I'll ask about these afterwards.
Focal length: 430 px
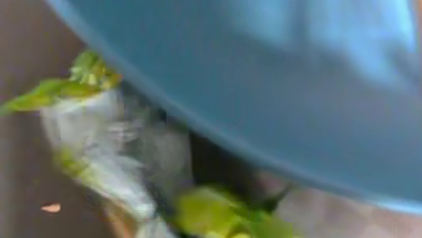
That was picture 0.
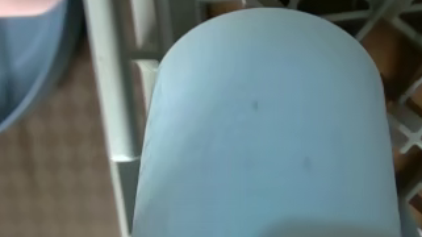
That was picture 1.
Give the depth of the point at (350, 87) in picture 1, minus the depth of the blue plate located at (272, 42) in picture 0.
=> -0.028 m
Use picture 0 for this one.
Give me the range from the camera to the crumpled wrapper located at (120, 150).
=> roughly 0.100 m
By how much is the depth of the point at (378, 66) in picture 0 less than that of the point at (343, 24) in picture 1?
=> 0.095 m
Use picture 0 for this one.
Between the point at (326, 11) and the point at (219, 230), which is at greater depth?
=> the point at (326, 11)
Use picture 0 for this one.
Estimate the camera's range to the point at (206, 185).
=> roughly 0.119 m
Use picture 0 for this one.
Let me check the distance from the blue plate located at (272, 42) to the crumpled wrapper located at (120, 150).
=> roughly 0.051 m
